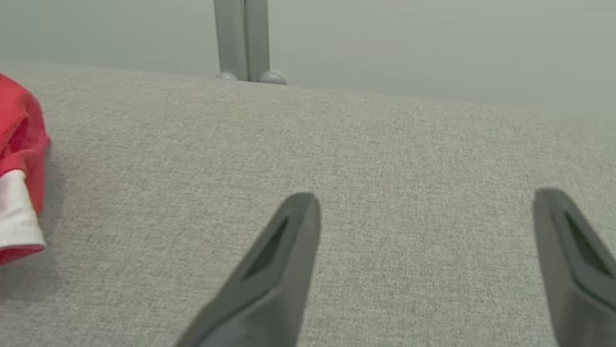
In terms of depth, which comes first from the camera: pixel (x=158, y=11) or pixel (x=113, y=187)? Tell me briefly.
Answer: Closer: pixel (x=113, y=187)
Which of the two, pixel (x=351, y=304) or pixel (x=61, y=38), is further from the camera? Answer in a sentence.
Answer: It would be pixel (x=61, y=38).
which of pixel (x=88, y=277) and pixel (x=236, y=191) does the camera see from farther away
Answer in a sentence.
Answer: The farther one is pixel (x=236, y=191).
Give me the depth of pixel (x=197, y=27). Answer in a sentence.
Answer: The depth is 80.0 cm.
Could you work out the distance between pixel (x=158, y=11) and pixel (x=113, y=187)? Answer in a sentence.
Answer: My estimate is 53.2 cm.
